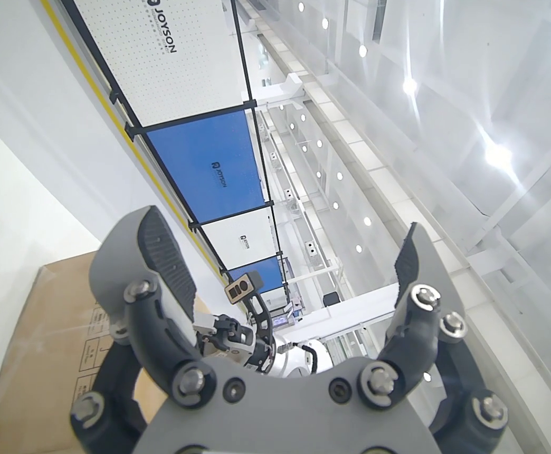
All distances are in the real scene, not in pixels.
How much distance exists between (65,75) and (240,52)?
1232mm

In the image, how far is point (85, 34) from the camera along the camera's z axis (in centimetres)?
162.1

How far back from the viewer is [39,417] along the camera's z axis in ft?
0.715

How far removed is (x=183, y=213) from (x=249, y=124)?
1.406 metres

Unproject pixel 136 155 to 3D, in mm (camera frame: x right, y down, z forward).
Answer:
(-1262, -651, 2281)

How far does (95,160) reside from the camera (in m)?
1.693

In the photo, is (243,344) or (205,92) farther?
(205,92)

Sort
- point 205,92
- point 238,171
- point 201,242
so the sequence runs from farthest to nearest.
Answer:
1. point 201,242
2. point 238,171
3. point 205,92

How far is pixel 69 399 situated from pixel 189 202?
2980mm

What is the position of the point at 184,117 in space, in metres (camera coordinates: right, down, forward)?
(-0.821, -0.994, 2.249)

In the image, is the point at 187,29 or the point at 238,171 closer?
the point at 187,29

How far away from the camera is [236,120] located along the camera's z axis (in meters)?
2.384

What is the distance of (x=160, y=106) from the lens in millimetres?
2127

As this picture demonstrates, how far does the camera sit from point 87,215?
1.496 meters

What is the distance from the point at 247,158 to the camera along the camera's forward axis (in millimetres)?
2761

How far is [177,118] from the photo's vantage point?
2243 mm

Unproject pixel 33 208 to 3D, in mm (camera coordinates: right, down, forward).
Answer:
(-366, -27, 379)

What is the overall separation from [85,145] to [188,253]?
65.95 inches

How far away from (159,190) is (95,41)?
1.322 meters

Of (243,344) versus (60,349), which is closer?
(60,349)

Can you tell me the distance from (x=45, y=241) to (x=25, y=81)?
1.431m

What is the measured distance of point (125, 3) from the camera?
153.3 cm

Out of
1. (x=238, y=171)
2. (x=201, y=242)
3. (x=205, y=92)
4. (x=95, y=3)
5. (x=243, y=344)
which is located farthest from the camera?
(x=201, y=242)
